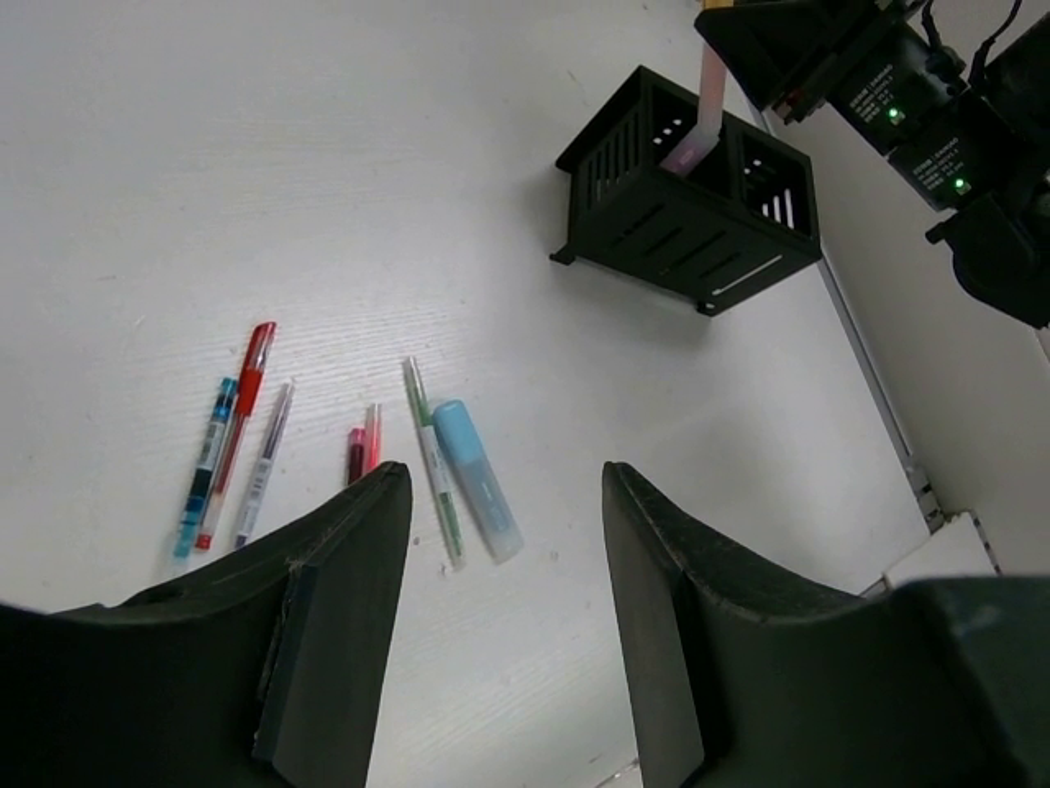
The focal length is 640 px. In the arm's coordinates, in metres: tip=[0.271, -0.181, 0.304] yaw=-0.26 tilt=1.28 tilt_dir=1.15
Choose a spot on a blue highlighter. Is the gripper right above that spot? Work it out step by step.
Blue highlighter: at (478, 476)
Spot straight below the gripper: (298, 574)
Error right in the image ≈ 0.113 m
Error up in the image ≈ 0.070 m
Image right, in the arm's axes = (cos(yaw), sin(yaw)) = (cos(-0.26), sin(-0.26)) = (0.966, -0.257)
Image up, in the arm's axes = (-sin(yaw), cos(yaw)) = (0.257, 0.966)
Move = error right × image right + error up × image up = 0.113 × (0.966, -0.257) + 0.070 × (0.257, 0.966) = (0.127, 0.039) m
New position = tip + move = (0.271, -0.181) + (0.127, 0.039) = (0.398, -0.142) m
Length of the move = √(0.127² + 0.039²) = 0.133 m
Lined up (within 0.02 m)? 0.133 ≥ 0.02, so no
